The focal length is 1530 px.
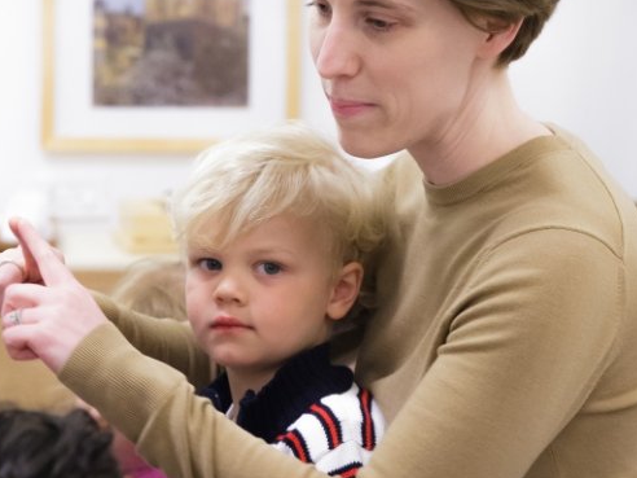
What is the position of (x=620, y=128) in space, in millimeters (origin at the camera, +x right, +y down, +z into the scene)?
(770, -280, 3878)

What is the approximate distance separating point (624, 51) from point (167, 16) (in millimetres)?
1150

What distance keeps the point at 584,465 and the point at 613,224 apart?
0.22 m

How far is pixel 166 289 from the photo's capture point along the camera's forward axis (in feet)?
8.01

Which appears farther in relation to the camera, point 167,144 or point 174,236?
point 167,144

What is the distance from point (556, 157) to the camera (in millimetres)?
1448

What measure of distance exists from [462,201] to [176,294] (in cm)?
101

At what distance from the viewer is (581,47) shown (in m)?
3.83

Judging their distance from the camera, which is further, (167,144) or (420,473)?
(167,144)

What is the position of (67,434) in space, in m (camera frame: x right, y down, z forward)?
(-0.19, 0.15, 1.17)

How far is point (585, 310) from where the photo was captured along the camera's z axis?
1.31 m

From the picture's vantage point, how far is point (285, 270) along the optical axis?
1617 mm

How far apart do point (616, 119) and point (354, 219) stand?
2362mm

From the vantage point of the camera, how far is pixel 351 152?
4.81ft

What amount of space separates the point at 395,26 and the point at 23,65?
2.55 metres

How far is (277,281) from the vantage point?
161 centimetres

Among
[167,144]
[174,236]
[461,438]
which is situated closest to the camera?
[461,438]

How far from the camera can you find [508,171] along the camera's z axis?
1.45 metres

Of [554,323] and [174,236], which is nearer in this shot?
[554,323]

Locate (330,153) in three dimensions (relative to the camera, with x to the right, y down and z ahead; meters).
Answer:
(0.01, -0.09, 1.66)

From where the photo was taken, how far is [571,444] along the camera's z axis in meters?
1.39

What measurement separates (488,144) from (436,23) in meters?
0.15

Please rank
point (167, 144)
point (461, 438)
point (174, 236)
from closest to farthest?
point (461, 438)
point (174, 236)
point (167, 144)
